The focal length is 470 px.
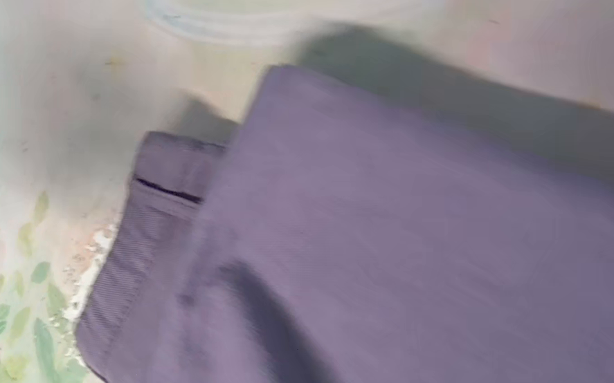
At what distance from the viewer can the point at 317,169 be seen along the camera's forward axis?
23.7 centimetres

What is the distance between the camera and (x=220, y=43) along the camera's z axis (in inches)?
12.28

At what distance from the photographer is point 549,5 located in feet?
0.80

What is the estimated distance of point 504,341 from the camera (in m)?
0.20

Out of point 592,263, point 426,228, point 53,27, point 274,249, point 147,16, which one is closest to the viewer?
point 592,263

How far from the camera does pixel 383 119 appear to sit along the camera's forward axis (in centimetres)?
23.1

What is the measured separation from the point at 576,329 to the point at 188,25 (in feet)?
0.89

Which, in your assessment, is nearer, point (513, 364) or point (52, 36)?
point (513, 364)

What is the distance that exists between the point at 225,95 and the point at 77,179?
0.15 m

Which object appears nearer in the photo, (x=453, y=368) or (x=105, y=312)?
(x=453, y=368)

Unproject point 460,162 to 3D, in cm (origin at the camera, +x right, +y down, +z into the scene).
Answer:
(6.2, -1.0, 21.9)

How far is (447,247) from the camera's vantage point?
0.21 metres

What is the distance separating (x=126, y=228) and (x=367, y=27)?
0.18 meters

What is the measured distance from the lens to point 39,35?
391 mm

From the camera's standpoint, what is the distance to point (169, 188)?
27.8 centimetres

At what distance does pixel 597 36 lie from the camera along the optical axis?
0.24m

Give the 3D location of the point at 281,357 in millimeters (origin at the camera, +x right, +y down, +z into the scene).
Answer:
(-14, 77, 228)

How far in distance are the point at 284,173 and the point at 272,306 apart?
63 mm

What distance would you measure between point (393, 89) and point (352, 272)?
0.10 m

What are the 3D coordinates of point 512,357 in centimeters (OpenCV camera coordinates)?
(7.8, 6.2, 20.4)

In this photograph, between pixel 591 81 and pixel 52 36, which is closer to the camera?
pixel 591 81

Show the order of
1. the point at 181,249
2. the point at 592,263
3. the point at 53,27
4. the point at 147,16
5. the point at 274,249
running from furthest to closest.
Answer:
the point at 53,27, the point at 147,16, the point at 181,249, the point at 274,249, the point at 592,263

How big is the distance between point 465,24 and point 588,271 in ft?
0.40
